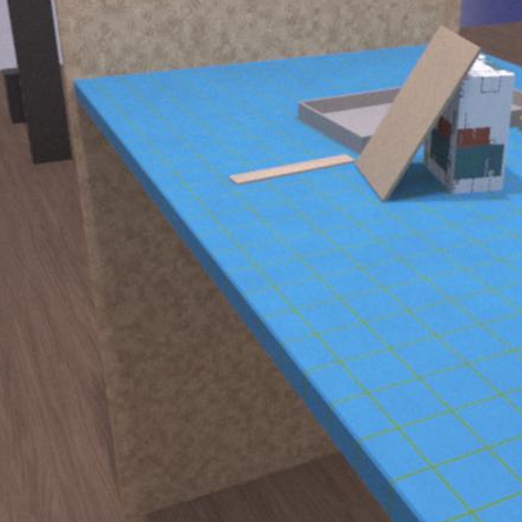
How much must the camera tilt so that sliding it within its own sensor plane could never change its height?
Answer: Approx. 63°
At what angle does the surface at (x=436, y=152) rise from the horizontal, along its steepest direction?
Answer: Approx. 90°
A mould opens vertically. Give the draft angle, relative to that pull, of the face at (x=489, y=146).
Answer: Approx. 0°
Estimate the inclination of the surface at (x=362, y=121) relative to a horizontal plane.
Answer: Approx. 0°
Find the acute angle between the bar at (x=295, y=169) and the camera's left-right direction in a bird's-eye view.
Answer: Approx. 26°
